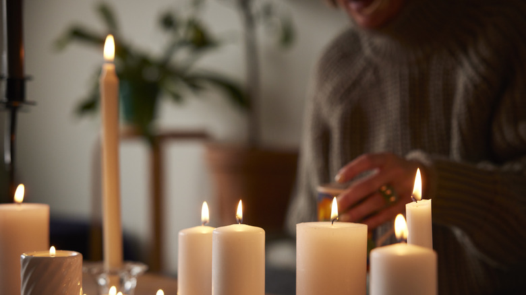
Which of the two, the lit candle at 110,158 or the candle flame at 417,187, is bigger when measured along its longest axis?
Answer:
the lit candle
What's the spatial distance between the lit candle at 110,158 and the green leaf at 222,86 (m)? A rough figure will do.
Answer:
1.4 meters
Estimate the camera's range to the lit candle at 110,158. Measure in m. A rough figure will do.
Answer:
1.0 meters
